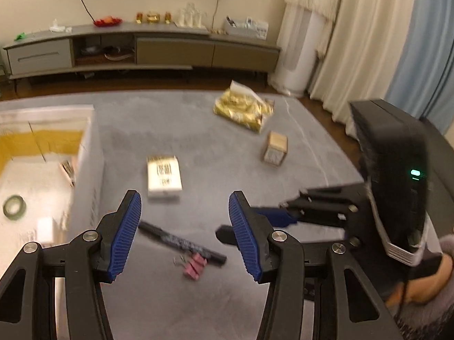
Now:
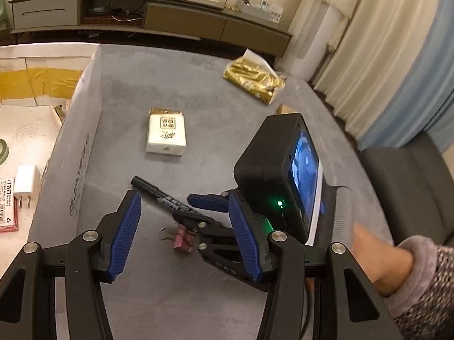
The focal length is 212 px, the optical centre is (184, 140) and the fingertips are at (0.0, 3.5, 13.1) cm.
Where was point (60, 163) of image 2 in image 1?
[75, 218]
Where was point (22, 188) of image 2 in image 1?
[43, 238]
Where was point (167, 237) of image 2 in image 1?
[172, 268]
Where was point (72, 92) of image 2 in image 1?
[75, 151]
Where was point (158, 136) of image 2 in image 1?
[157, 182]
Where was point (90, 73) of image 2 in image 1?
[89, 136]
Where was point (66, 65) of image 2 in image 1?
[67, 127]
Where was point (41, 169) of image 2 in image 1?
[58, 221]
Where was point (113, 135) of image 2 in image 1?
[117, 184]
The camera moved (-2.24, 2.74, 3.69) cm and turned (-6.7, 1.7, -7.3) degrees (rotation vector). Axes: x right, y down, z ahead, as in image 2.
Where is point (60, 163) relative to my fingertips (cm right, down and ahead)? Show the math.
Match in image 1: (75, 218)
Lens distortion: too large to triangulate
Depth by eye: about 14.6 cm
Right of the camera: about -9.7 cm
Down from the camera: about 1.8 cm
From the fingertips = (right, down, depth) - fingertips = (-9.7, 1.8, 14.6) - (0.0, 3.5, 13.1) = (-9.7, -1.7, 1.5) cm
Between the fingers? no
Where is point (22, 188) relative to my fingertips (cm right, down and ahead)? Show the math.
Match in image 1: (43, 238)
Lens distortion: too large to triangulate
Depth by eye: about 19.4 cm
Right of the camera: about -19.4 cm
Down from the camera: about 5.8 cm
From the fingertips = (right, down, depth) - fingertips = (-19.4, 5.8, 19.4) - (0.0, 3.5, 13.1) = (-19.4, 2.3, 6.3) cm
Between the fingers? no
